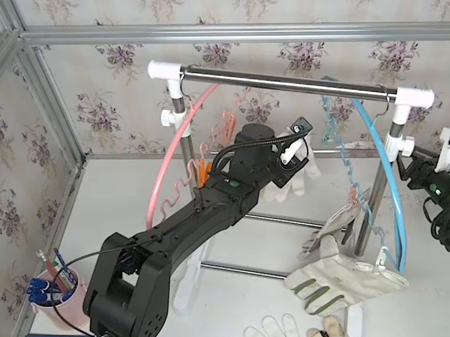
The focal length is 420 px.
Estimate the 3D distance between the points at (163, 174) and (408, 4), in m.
0.688
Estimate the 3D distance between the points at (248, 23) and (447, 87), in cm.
55.8
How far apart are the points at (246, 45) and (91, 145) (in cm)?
55.8
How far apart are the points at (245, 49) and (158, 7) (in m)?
0.222
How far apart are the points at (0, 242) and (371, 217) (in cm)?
81.4
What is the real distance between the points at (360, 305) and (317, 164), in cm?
32.6
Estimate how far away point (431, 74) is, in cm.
109.4
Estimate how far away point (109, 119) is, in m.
1.187
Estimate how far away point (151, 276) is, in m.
0.509
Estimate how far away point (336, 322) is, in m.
0.893
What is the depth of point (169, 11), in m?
0.958
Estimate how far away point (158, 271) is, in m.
0.508
